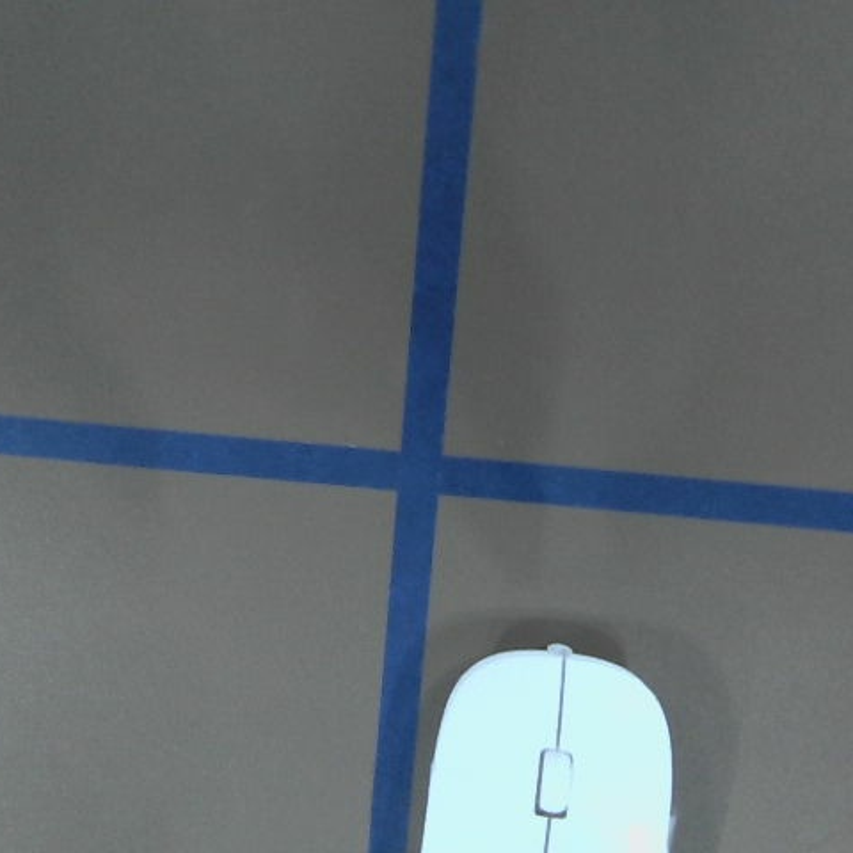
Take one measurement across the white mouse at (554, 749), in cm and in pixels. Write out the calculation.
Real size ≈ 5.4 cm
Opposite edges: (436, 749), (670, 749)
Size in pixels = 670 − 436 = 234 px
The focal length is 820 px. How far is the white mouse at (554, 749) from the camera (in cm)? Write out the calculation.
Depth = focal length × real size / size in pixels = 820 × 5.4 / 234 = 18.9 cm
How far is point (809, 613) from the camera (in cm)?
20.2
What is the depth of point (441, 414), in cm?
19.6
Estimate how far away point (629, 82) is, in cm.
17.9
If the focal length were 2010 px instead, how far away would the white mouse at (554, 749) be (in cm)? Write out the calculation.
Depth = focal length × real size / size in pixels = 2010 × 5.4 / 234 = 46.4 cm
